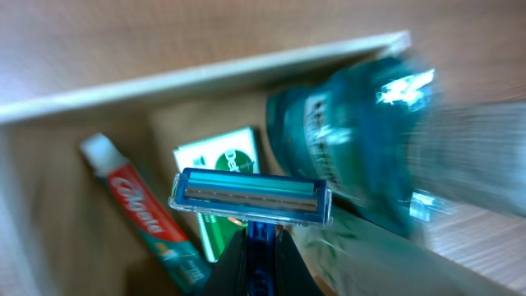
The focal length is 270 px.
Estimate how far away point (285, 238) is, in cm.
8.3
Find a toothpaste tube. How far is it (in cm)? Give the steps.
Location: (163, 235)
Opposite edges: (133, 221), (158, 202)
Size in pixels = sqrt((158 - 133)^2 + (221 - 202)^2) = 31 px
Real size: about 2.1 cm
Depth = focal length * real size / size in pixels = 270 * 2.1 / 31 = 18.3 cm
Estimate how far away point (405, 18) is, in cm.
26.5
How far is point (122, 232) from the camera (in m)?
0.20
